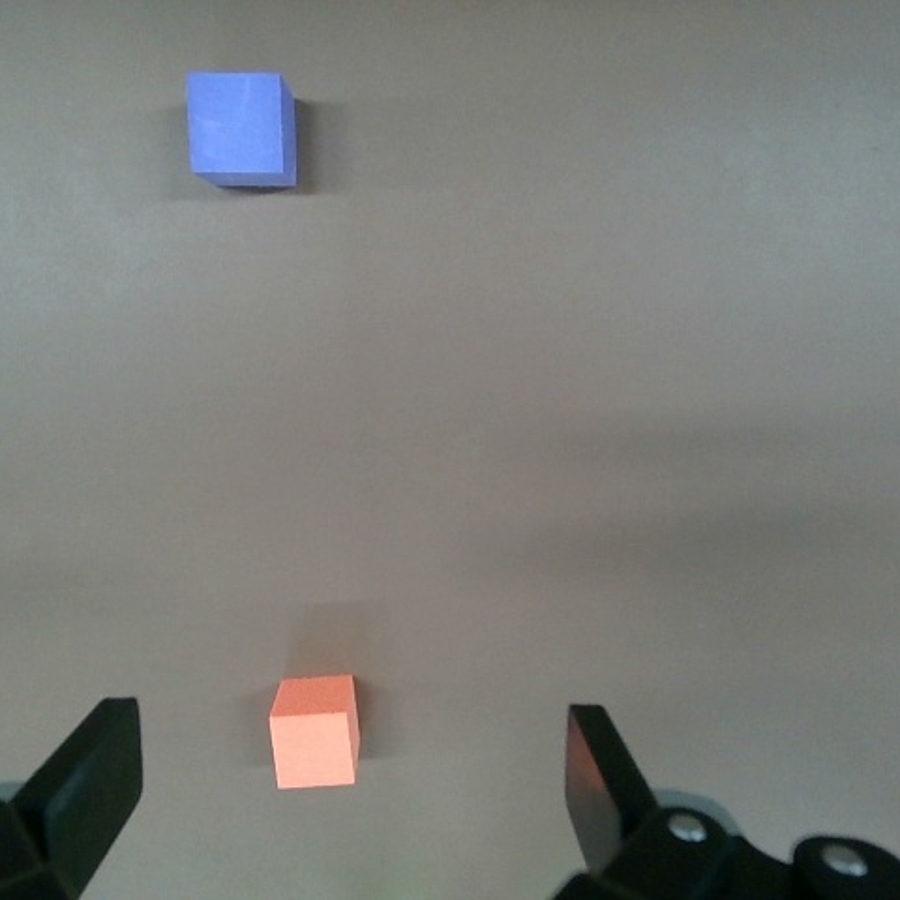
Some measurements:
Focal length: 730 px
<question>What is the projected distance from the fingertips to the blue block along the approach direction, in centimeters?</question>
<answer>roughly 32.4 cm</answer>
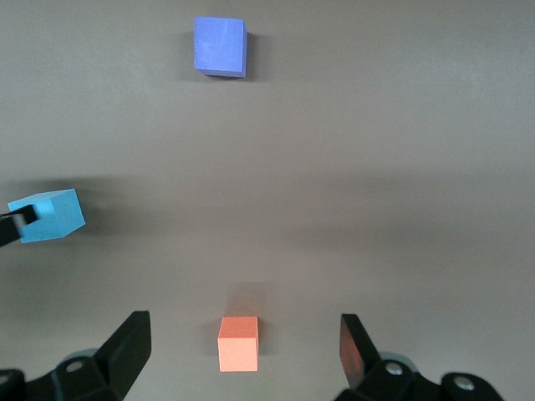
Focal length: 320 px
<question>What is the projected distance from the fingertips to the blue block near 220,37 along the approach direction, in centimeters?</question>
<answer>roughly 25.6 cm</answer>
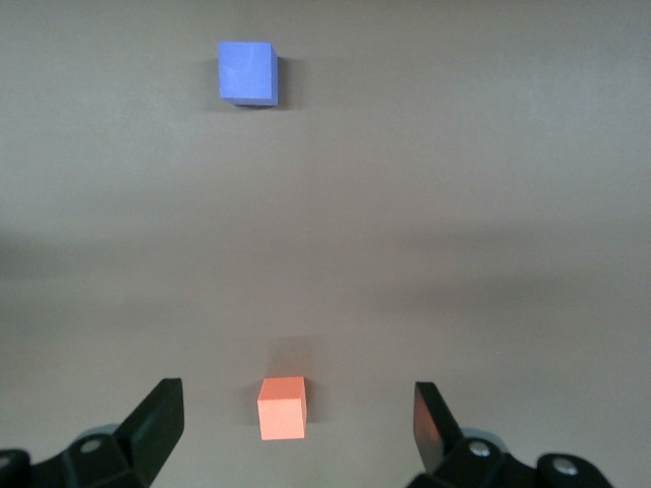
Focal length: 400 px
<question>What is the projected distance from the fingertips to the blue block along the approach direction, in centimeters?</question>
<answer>roughly 30.8 cm</answer>
